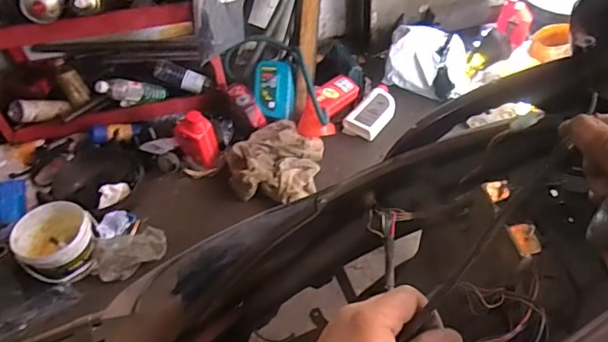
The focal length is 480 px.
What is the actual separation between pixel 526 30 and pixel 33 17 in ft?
5.268

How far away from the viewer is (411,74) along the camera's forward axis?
1.674m

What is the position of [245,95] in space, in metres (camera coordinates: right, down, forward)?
(-0.169, -0.229, 1.482)

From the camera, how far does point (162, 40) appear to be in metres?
1.759

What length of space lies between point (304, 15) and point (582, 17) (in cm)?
104.0

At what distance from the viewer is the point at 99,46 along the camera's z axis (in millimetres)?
1715

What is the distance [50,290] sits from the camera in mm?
1300

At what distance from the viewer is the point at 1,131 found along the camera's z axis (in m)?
1.477

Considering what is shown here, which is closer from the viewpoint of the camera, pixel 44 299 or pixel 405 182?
pixel 405 182

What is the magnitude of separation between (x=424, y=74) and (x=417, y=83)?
0.039 meters

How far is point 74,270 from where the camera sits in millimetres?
1302

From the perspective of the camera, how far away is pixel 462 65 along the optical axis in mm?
1753

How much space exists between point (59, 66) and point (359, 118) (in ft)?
3.044

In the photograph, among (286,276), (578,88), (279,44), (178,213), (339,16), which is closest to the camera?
(578,88)

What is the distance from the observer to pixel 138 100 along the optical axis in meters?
1.536

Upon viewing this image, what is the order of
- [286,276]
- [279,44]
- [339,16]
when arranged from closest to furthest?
[286,276], [279,44], [339,16]

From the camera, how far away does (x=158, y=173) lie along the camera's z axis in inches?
60.41

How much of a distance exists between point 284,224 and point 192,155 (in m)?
0.948

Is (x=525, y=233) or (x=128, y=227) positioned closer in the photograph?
(x=525, y=233)

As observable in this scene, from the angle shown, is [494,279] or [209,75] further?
[209,75]

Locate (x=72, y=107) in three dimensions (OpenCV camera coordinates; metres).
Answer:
(-0.680, -0.193, 1.557)

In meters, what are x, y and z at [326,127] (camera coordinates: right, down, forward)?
(0.074, -0.138, 1.513)

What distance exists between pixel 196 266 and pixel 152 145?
37.79 inches
